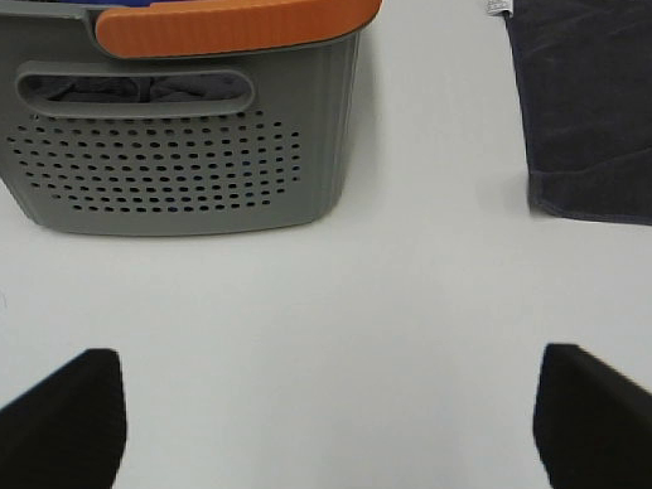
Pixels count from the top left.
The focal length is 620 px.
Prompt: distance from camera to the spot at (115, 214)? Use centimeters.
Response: Roughly 41.8 centimeters.

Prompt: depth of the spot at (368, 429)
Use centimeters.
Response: Depth: 36.8 centimeters.

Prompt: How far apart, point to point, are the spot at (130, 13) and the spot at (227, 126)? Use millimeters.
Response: It's about 88 millimeters.

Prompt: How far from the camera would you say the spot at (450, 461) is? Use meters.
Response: I'd say 0.358 meters.

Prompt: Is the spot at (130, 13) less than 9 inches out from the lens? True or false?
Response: false

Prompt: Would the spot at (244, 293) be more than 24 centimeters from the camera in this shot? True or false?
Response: true

